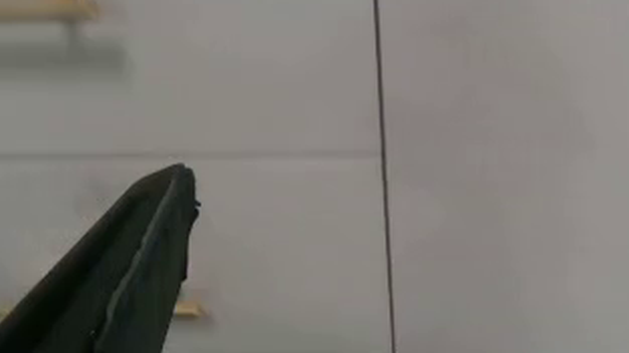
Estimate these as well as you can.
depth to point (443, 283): 45.0 centimetres.
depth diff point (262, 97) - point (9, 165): -5.6 centimetres.
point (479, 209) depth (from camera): 39.3 centimetres.
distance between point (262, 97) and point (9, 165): 16.3 centimetres.
